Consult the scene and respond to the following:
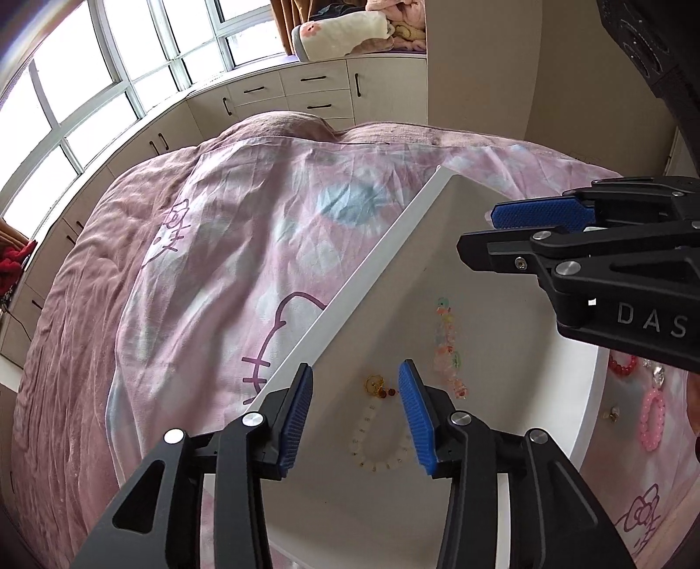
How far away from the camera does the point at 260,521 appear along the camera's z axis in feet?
0.139

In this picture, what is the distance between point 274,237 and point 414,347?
0.649 ft

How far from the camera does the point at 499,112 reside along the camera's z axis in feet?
2.194

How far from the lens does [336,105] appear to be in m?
1.100

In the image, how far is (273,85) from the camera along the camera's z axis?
1.022 meters

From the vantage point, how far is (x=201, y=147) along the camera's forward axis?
0.459m

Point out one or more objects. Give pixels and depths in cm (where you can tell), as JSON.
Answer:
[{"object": "white bead bracelet", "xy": [372, 447]}, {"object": "bedspread", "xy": [210, 272], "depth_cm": 26.8}, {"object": "white bin", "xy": [359, 280], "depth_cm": 15.4}]

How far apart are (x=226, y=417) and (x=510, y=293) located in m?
0.301

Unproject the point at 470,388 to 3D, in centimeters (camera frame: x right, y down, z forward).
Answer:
(10.2, 7.5, 21.0)

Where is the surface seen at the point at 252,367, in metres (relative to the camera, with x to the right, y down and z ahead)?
(-0.089, 0.057, 0.220)

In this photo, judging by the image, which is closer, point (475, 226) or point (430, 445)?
point (430, 445)

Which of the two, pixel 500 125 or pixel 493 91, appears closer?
pixel 493 91

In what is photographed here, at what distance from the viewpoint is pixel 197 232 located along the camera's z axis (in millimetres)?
279

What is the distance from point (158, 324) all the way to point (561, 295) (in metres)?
0.309

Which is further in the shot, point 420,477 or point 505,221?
point 420,477

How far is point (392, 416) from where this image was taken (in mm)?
206

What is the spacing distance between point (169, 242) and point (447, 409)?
343 millimetres

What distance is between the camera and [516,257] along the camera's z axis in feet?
0.280
